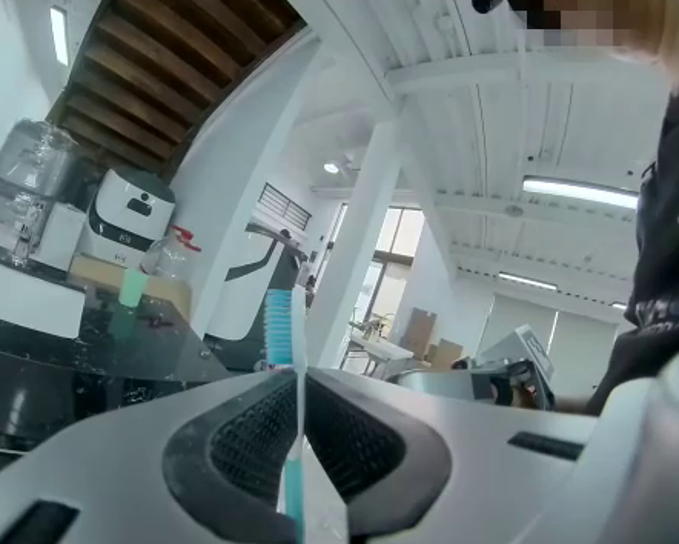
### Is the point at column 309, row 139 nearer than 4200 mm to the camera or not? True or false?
false

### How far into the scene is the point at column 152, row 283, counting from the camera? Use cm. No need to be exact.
85

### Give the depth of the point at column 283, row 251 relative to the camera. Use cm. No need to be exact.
165

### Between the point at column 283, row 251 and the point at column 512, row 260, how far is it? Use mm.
4480

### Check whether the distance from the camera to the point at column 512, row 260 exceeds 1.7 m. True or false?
true

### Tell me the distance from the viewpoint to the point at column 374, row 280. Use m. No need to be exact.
7.57

